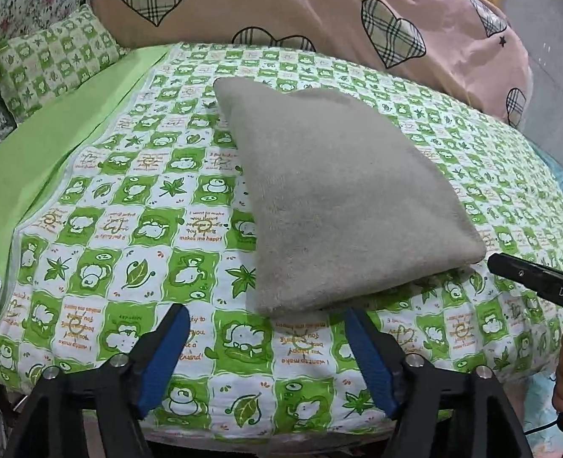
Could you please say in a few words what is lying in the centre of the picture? A folded greyish-beige cloth item.
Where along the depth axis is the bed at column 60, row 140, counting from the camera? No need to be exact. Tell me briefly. Along the camera's viewing axis, the bed at column 60, row 140 is 274 mm out.
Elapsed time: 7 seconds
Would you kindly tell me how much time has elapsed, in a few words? 7 seconds
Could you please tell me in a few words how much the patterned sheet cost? Can't tell from the photo.
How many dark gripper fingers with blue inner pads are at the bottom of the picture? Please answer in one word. Two
